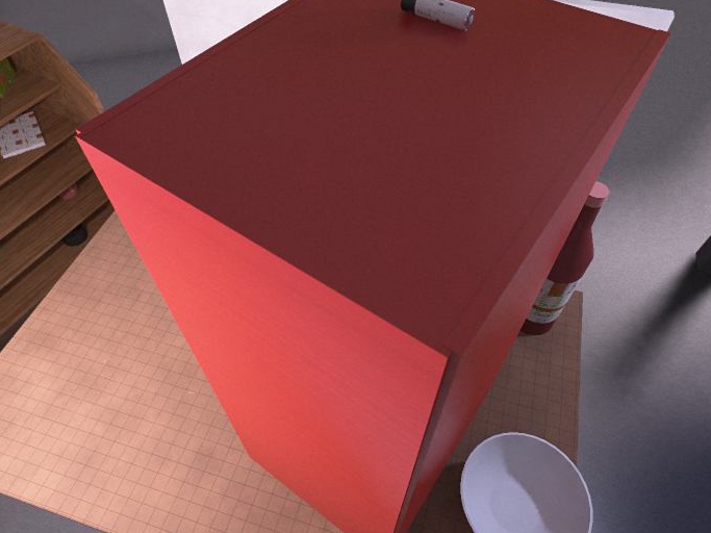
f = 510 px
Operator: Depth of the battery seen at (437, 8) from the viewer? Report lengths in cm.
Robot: Looking through the camera, the battery seen at (437, 8) is about 34.0 cm away.
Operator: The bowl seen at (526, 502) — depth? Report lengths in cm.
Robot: The camera sees the bowl seen at (526, 502) at a depth of 69.3 cm.
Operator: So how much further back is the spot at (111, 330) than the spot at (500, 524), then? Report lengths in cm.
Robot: From the viewpoint, the spot at (111, 330) is farther than the spot at (500, 524) by approximately 18.4 cm.
